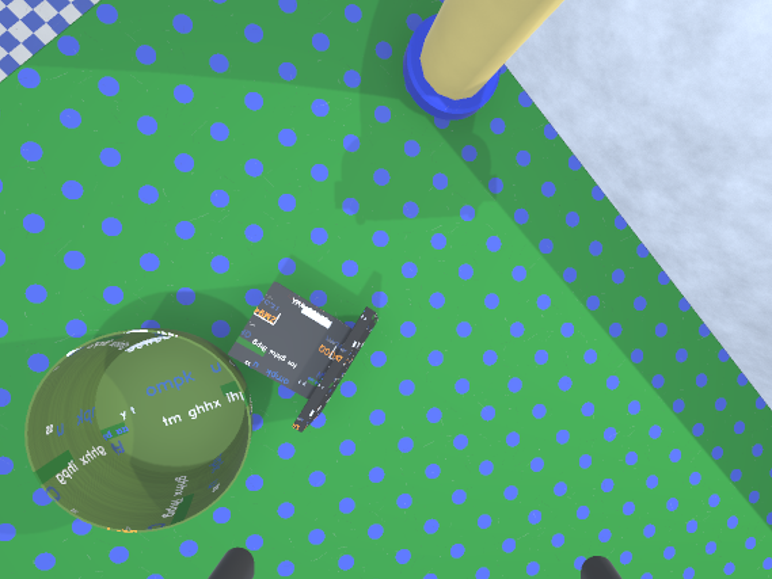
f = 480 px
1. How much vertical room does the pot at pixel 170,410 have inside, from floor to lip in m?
0.08
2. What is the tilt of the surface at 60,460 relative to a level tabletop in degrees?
85
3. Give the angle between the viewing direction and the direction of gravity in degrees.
10
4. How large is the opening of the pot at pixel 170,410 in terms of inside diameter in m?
0.14
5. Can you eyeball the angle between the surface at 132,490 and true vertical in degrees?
10
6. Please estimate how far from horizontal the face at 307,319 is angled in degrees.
0
